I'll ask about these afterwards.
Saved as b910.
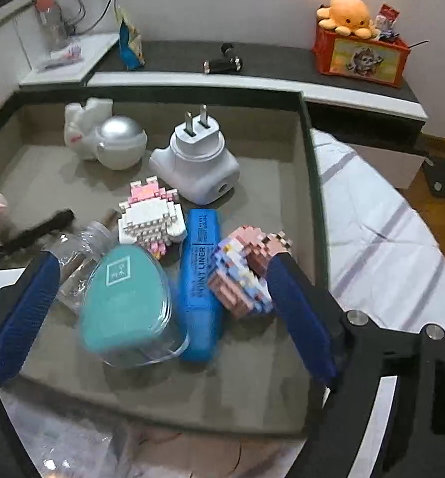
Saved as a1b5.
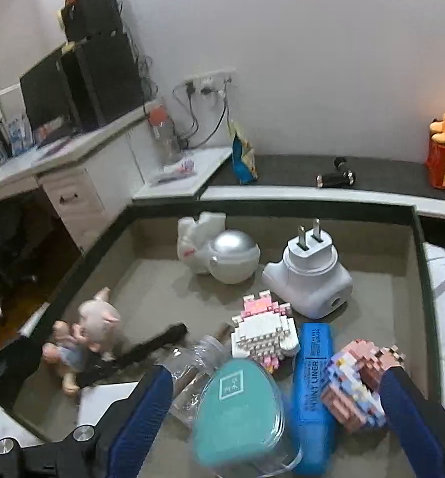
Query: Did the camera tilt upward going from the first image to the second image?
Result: yes
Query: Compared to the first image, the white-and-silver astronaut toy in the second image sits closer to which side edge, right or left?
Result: right
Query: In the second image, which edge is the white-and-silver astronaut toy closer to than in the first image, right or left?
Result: right
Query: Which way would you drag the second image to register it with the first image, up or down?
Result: up
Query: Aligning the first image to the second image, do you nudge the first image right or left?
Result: right
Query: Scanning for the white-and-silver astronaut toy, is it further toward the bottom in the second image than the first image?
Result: yes
